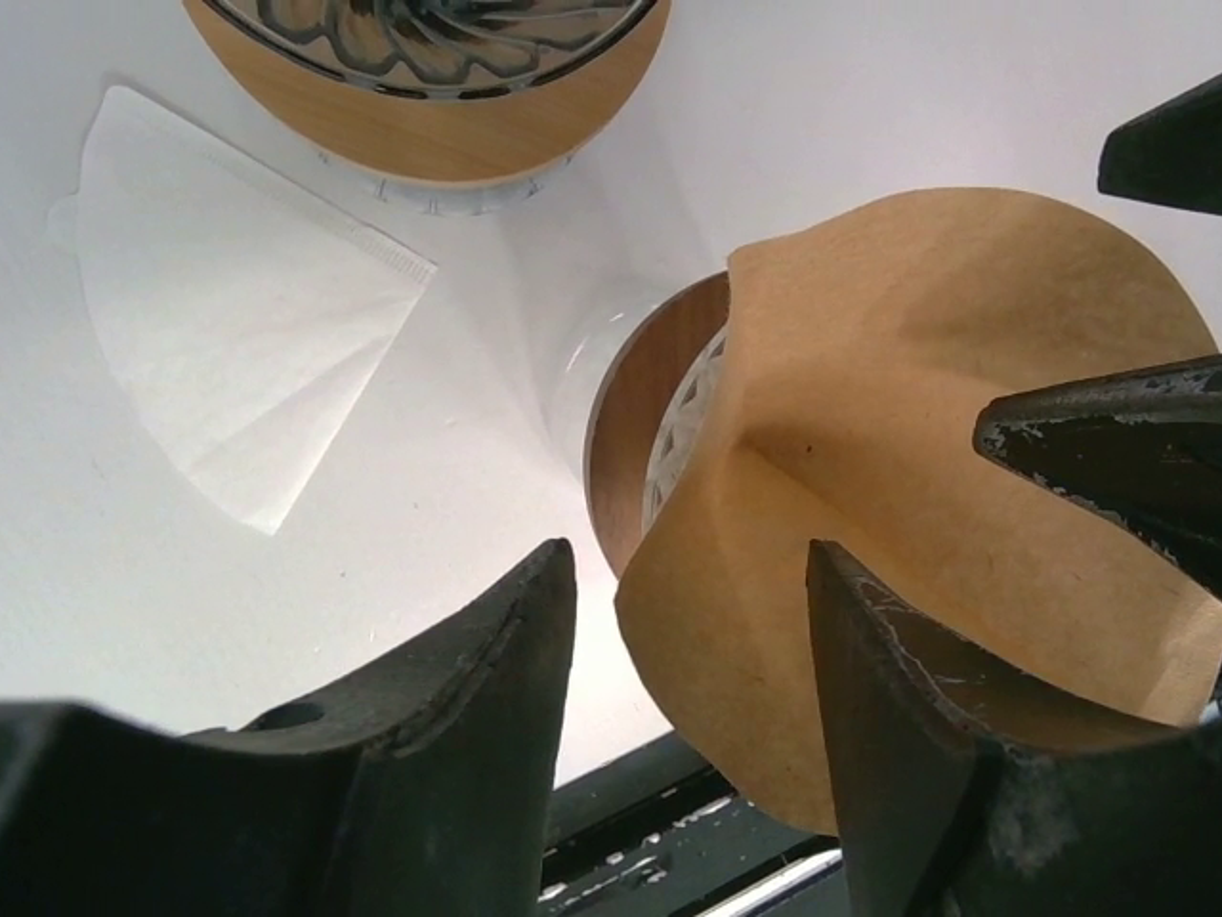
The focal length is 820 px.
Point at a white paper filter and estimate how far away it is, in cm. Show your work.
Pixel: (252, 295)
Edges: (137, 413), (275, 175)
Size in pixels = √((275 − 137)² + (413 − 175)²) = 275 px
Actual size ≈ 9.7 cm
Distance from the camera = focal length × actual size / size in pixels = 820 × 9.7 / 275 = 28.9 cm
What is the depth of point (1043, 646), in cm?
15.0
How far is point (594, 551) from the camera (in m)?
0.339
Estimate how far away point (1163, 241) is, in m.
0.390
